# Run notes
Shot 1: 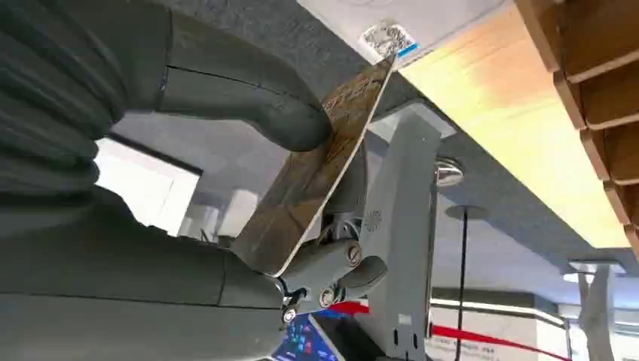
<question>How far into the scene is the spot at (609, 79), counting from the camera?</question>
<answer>Approximately 11.9 cm.</answer>
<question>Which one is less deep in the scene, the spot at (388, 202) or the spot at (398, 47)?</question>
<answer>Going with the spot at (398, 47).</answer>
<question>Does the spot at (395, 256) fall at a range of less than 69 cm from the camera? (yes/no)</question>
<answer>no</answer>
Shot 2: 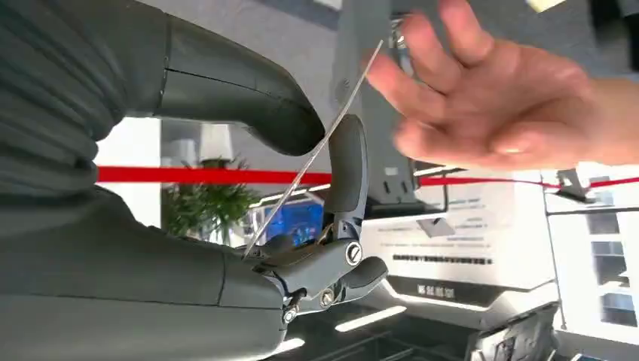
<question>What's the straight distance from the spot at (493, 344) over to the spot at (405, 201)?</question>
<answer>Straight line: 182.3 cm.</answer>
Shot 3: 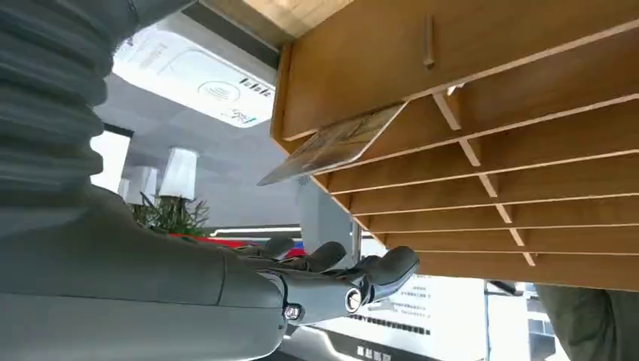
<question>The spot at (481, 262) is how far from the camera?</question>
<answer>The depth is 23.6 cm.</answer>
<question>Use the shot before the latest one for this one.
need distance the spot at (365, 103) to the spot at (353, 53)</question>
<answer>I get 20.5 cm.</answer>
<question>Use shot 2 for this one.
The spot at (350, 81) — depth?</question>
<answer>That's 127.0 cm.</answer>
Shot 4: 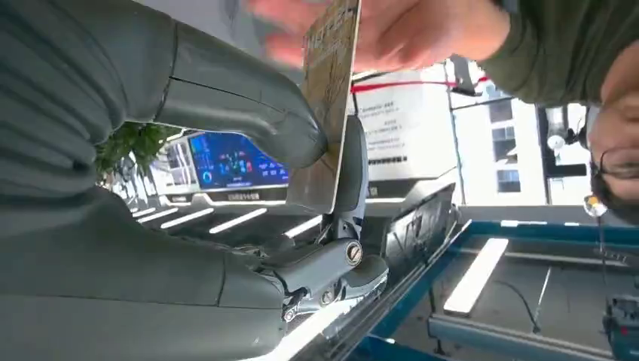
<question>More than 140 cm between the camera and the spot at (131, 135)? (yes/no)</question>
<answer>yes</answer>
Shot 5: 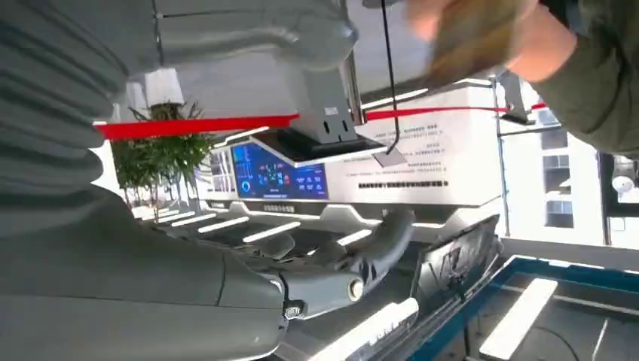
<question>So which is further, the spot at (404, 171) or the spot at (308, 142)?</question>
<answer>The spot at (404, 171) is further.</answer>
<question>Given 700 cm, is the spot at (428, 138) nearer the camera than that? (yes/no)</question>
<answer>yes</answer>
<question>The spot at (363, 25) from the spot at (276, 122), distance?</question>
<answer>Estimated: 174.1 cm.</answer>
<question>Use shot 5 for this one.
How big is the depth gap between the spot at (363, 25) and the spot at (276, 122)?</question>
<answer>128.4 cm behind.</answer>
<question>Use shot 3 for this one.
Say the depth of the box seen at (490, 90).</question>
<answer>13.8 cm.</answer>
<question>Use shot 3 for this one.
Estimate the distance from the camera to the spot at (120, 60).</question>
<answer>That's 20.1 cm.</answer>
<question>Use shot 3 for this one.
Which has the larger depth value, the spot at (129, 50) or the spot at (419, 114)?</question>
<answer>The spot at (129, 50) is further.</answer>
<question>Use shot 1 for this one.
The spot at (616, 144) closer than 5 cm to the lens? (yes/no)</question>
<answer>no</answer>
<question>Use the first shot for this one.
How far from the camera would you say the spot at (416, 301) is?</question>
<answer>The depth is 118.9 cm.</answer>
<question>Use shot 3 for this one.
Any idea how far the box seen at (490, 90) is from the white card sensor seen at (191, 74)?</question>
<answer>~17.2 cm</answer>
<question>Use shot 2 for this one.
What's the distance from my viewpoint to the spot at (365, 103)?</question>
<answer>Close to 122.2 cm.</answer>
